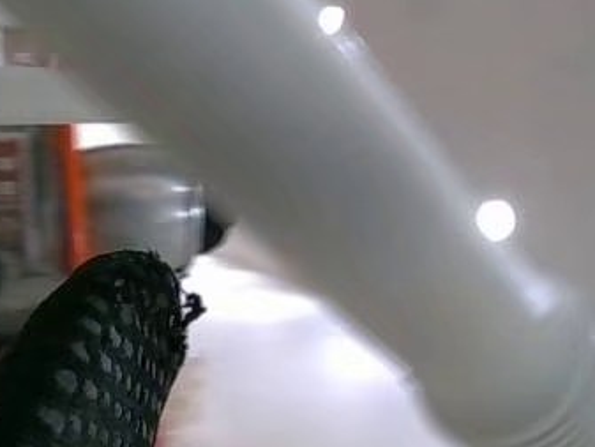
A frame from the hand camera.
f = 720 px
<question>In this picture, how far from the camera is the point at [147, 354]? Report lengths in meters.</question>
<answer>approximately 0.081 metres</answer>
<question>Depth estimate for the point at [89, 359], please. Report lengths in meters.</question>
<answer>approximately 0.072 metres</answer>
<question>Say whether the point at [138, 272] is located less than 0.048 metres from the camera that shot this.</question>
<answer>no</answer>
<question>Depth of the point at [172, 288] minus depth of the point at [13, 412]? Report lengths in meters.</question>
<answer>approximately 0.028 metres</answer>
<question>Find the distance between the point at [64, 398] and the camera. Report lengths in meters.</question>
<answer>approximately 0.066 metres</answer>
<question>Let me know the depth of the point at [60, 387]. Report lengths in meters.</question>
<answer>approximately 0.067 metres</answer>
